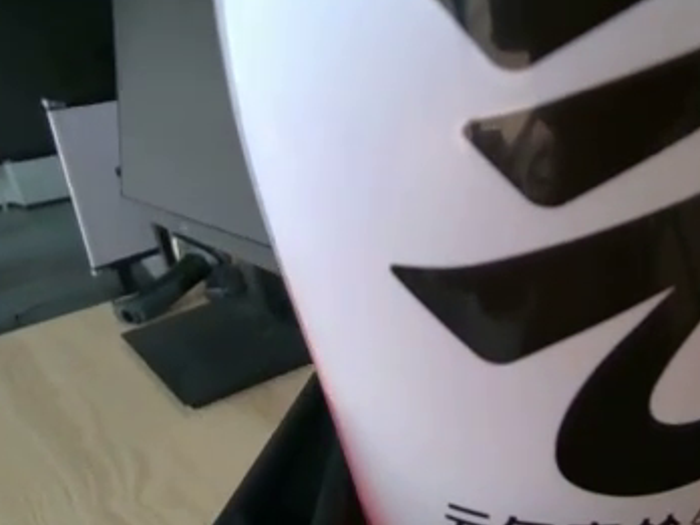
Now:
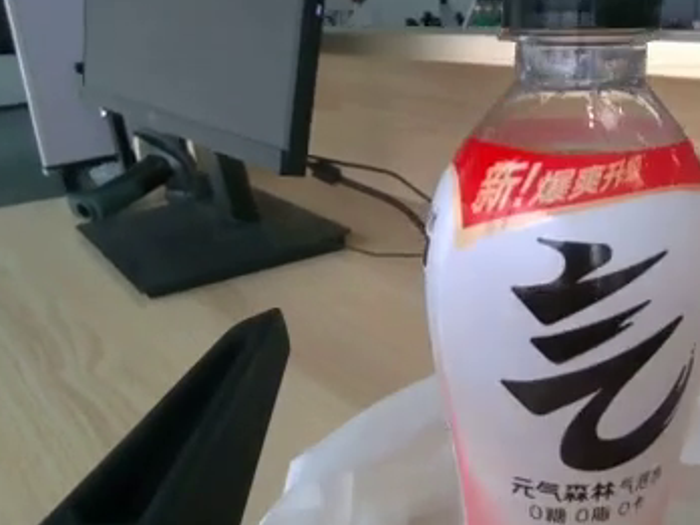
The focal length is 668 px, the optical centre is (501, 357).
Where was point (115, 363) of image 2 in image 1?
[161, 486]
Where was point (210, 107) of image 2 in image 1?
[238, 217]
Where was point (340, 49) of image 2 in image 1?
hidden
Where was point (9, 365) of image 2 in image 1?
[60, 496]
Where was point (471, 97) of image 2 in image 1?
hidden
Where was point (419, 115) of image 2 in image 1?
hidden
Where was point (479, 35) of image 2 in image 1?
hidden
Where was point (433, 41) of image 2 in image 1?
hidden
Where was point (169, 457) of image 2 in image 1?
on the gripper
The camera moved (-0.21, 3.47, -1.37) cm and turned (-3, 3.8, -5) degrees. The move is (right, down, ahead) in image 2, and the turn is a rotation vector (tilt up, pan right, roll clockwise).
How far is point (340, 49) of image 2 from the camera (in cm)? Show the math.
Same point in image 1: hidden, so can't triangulate
Estimated depth ≈ 53.7 cm
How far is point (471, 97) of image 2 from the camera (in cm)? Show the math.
Same point in image 1: hidden, so can't triangulate
Estimated depth ≈ 56.8 cm
